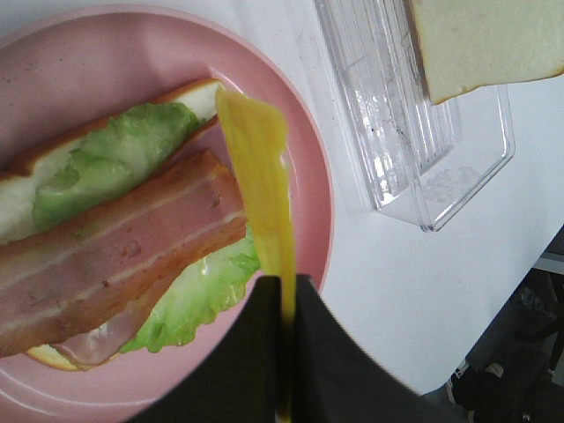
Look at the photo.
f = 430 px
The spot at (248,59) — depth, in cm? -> The estimated depth of the spot at (248,59) from the camera is 22.4 cm.
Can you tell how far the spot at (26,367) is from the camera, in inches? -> The estimated depth of the spot at (26,367) from the camera is 7.3 in.
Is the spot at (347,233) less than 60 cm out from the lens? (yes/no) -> Yes.
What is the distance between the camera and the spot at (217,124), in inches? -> The depth of the spot at (217,124) is 8.2 in.
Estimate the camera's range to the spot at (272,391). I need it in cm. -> The camera is separated from the spot at (272,391) by 6.9 cm.
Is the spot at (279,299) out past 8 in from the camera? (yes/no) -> No.
